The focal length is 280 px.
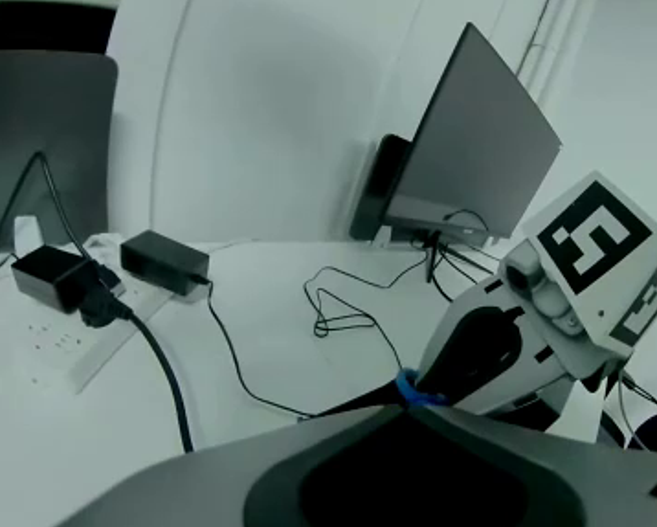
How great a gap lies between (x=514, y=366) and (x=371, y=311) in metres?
0.290

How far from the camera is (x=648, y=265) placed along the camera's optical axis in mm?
71

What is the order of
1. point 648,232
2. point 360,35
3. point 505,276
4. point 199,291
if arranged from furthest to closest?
point 360,35
point 199,291
point 505,276
point 648,232

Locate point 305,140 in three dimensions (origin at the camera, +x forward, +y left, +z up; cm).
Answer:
(57.6, 5.6, 25.9)

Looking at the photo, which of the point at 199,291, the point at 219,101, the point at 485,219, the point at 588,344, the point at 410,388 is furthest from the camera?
the point at 485,219

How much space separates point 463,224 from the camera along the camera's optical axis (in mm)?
629

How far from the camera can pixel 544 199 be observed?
0.964 m

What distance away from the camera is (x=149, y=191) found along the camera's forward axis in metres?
0.455

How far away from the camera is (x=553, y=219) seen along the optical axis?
128 mm

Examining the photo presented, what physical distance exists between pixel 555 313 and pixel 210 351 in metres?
0.313

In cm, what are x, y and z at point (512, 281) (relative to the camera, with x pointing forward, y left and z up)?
(15.4, -11.9, -1.2)

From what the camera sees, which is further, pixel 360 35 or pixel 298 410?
pixel 360 35

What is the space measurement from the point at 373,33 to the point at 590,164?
3.348 ft

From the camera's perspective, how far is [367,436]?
0.265ft

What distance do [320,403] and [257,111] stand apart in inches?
19.47

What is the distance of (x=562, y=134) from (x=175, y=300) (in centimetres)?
141.5

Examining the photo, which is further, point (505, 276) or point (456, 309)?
point (456, 309)

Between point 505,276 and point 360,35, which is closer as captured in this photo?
point 505,276

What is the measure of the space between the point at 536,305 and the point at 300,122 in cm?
55.1

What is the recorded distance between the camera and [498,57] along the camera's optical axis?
14.24 inches

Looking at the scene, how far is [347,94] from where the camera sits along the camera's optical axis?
22.04 inches

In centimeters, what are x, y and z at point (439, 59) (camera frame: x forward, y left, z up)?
(60.7, -26.5, 55.5)

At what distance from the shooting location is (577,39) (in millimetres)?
669
